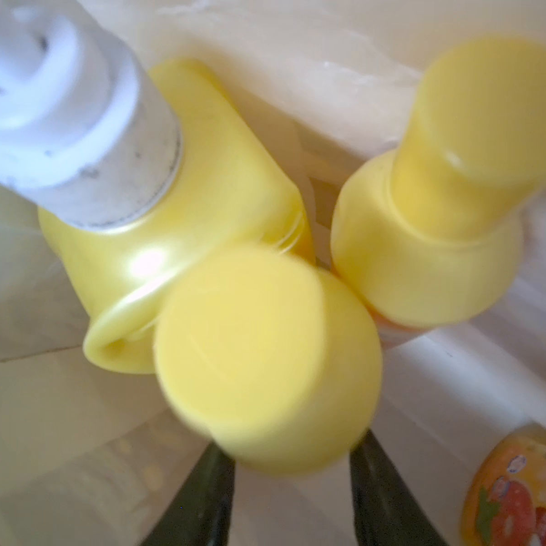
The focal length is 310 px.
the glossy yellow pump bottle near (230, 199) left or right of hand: Left
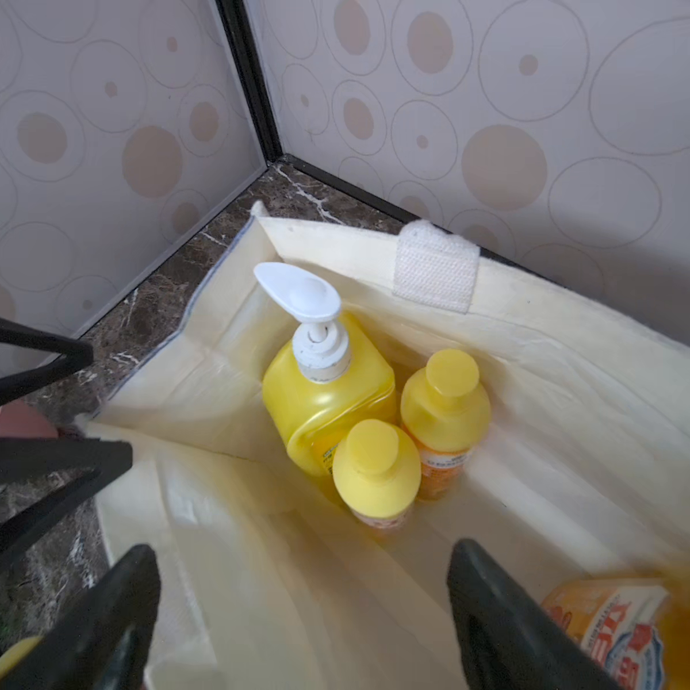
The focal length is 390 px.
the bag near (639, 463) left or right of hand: Right
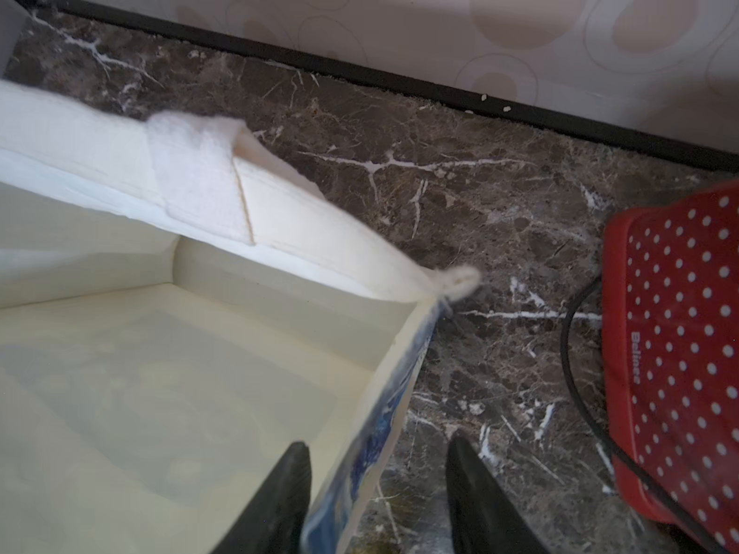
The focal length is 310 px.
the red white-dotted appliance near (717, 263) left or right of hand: Right
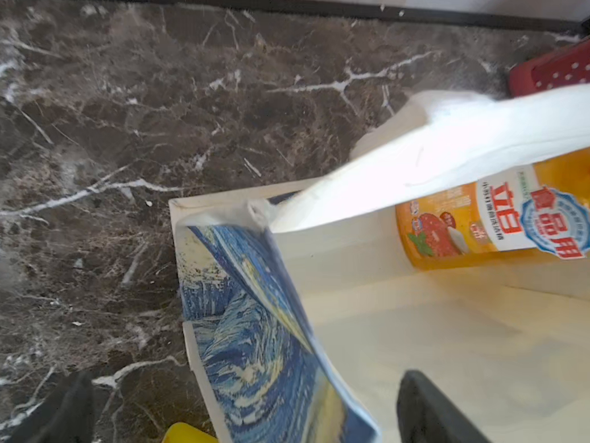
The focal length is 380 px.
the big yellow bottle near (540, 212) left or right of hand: Right
